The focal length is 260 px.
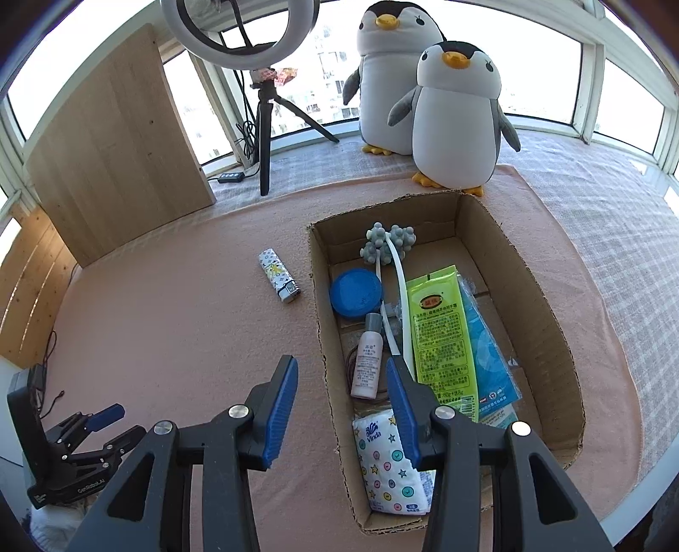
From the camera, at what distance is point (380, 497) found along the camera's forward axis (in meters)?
0.135

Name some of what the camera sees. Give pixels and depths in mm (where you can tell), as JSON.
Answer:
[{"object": "tissues", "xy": [388, 463], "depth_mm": 137}, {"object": "box", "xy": [544, 307], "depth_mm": 158}, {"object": "pink cloth", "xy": [169, 322], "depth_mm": 302}, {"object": "bottle", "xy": [368, 359], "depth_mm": 204}, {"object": "lighter", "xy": [278, 275], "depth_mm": 289}, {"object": "ring light", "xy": [238, 30]}]

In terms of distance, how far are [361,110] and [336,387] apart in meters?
0.429

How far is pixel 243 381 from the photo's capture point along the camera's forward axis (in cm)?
24.0

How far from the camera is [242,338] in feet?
0.878

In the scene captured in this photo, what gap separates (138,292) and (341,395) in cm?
39.9

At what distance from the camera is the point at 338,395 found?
17.6 centimetres

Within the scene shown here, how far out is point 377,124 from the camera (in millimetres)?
360

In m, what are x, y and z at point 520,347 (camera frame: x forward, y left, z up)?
(0.190, -0.160, -0.046)

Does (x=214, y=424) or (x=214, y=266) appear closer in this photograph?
(x=214, y=424)

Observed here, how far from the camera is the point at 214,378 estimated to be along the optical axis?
0.247 metres

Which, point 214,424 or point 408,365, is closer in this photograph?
point 214,424

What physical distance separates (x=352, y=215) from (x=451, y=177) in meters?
0.166

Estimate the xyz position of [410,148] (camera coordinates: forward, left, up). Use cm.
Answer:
(37.6, -11.5, 24.2)

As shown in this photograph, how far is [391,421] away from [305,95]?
554mm

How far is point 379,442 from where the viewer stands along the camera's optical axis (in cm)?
14.9

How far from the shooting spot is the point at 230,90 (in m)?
0.348
